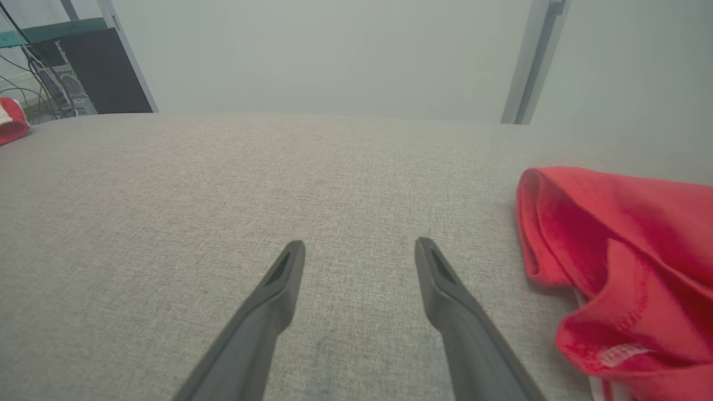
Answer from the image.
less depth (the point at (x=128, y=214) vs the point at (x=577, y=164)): The point at (x=128, y=214).
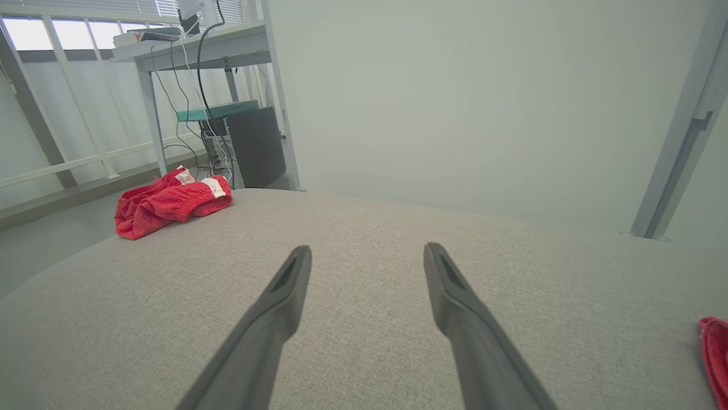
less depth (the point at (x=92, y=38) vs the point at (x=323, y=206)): The point at (x=323, y=206).
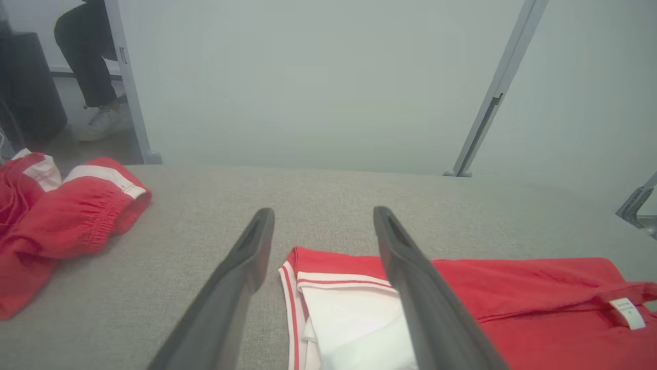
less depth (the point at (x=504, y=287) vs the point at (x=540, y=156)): The point at (x=504, y=287).
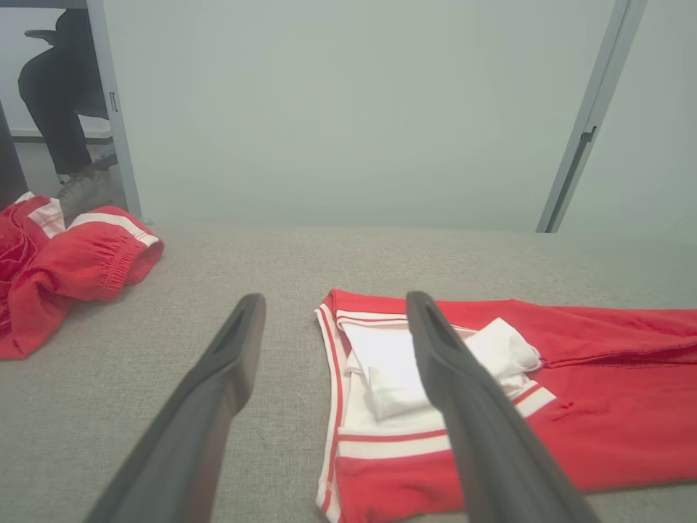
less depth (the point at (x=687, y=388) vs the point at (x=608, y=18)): The point at (x=687, y=388).
